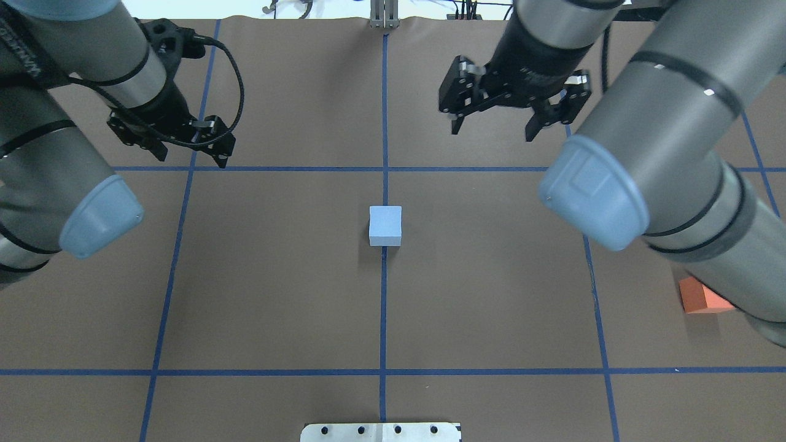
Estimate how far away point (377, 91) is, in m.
0.97
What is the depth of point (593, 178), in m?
0.27
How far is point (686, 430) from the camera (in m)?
0.73
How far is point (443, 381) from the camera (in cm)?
75.6
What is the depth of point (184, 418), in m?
0.73
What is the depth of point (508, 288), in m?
0.82
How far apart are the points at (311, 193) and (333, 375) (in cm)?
35.5
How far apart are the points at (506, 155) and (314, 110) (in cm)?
43.0
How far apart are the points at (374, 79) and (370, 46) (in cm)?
9.5
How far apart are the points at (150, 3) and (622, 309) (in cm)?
140.2
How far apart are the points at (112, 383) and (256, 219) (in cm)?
37.2
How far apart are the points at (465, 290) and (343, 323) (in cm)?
23.5
